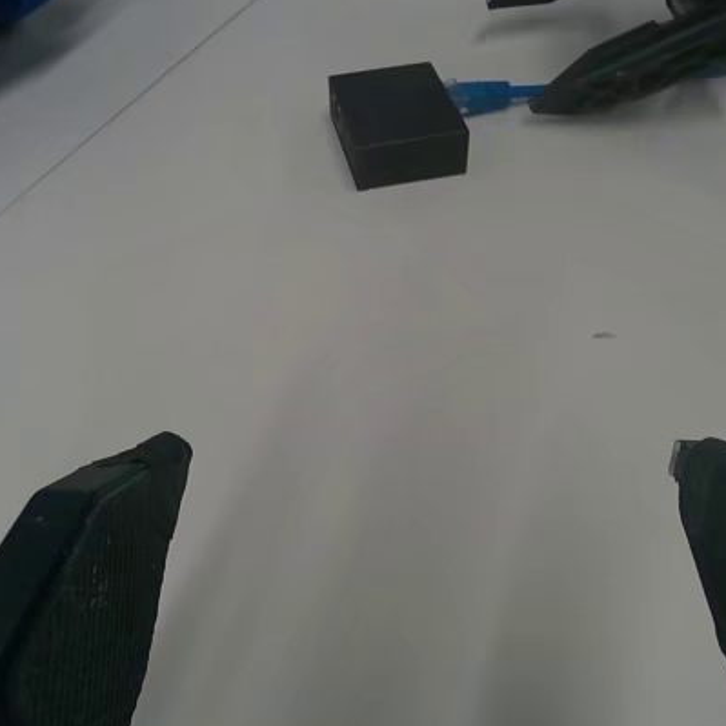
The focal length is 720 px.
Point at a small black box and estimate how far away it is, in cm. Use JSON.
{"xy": [399, 126], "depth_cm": 26.1}
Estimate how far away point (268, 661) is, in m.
0.156
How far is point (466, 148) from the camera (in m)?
0.261
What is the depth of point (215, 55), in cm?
33.7
